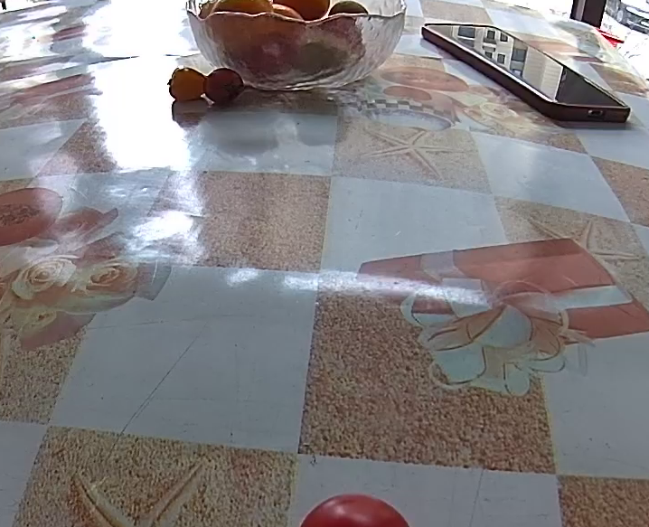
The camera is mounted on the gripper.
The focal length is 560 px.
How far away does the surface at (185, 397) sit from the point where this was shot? ~13.6 centimeters
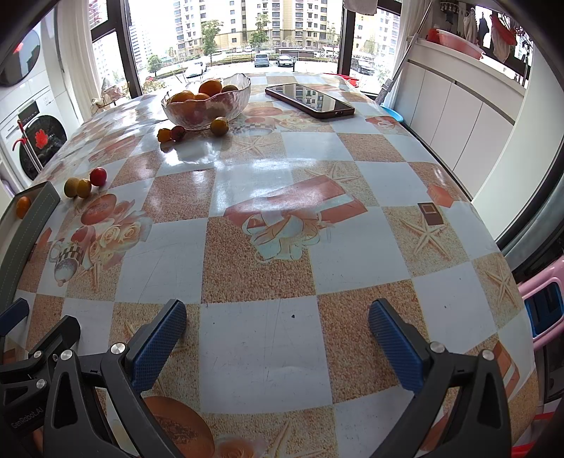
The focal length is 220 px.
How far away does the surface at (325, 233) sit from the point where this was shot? ~14.2 centimeters
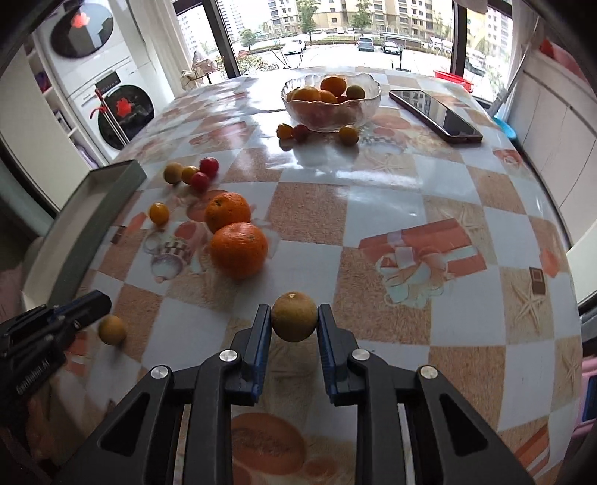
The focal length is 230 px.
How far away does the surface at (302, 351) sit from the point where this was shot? ~12.9 centimeters
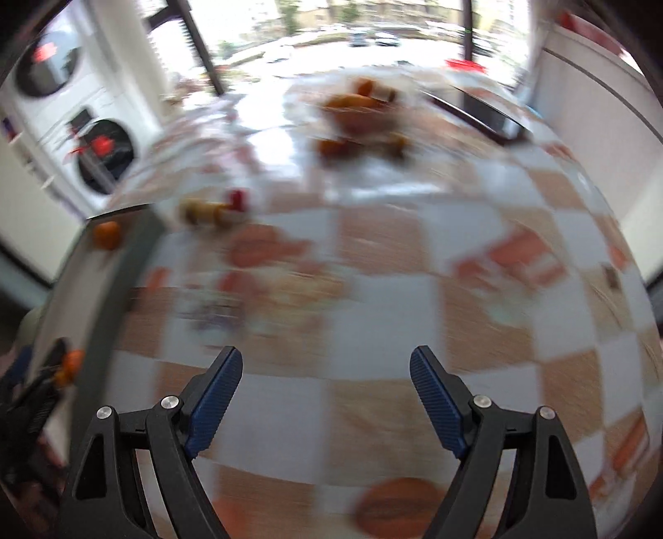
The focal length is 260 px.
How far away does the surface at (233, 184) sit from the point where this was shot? ~24.1 centimeters
